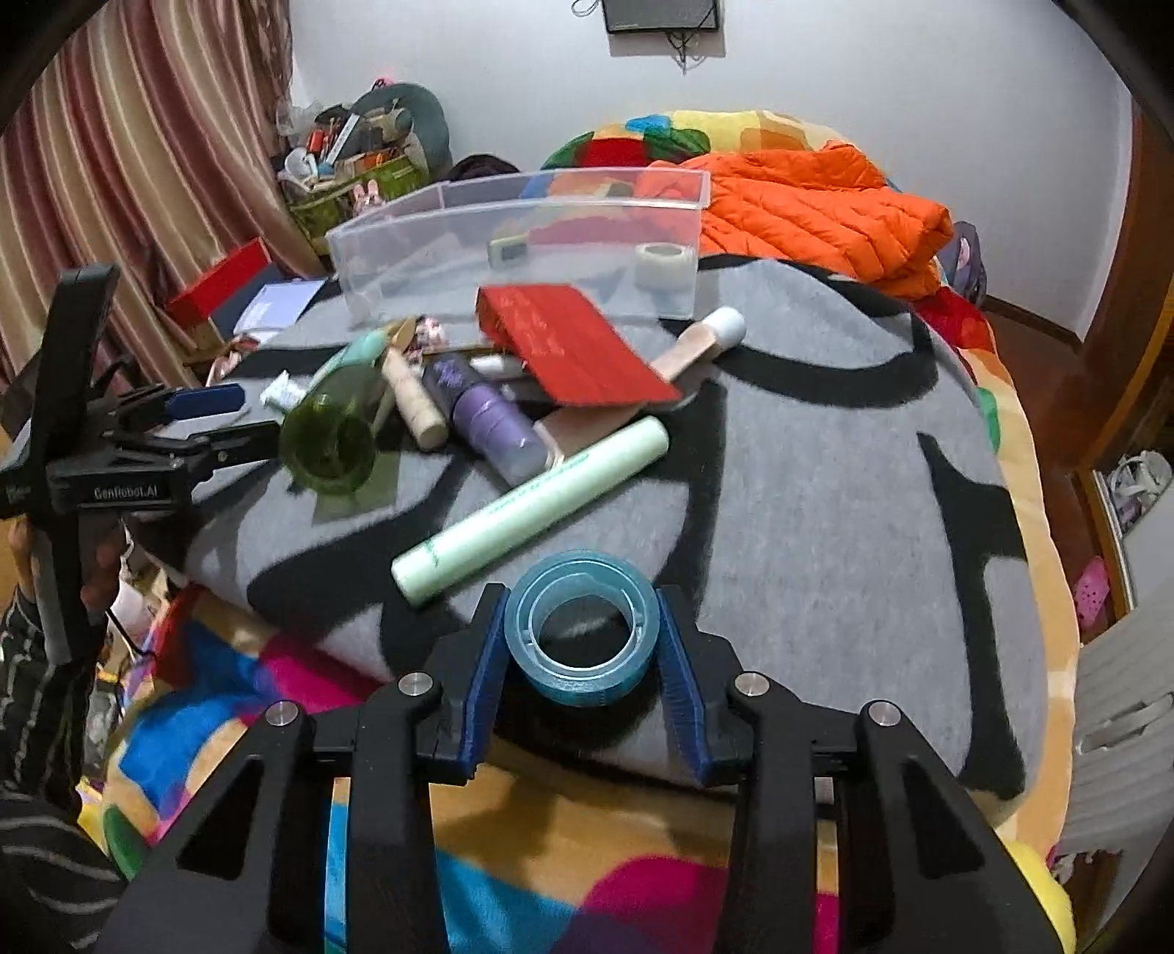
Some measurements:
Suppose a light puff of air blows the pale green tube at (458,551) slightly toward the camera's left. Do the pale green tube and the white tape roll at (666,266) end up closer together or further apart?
further apart
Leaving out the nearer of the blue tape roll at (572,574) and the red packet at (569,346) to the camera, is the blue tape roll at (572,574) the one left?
no
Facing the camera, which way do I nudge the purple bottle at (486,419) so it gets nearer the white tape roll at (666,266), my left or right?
left
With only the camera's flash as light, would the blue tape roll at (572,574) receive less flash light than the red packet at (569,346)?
no
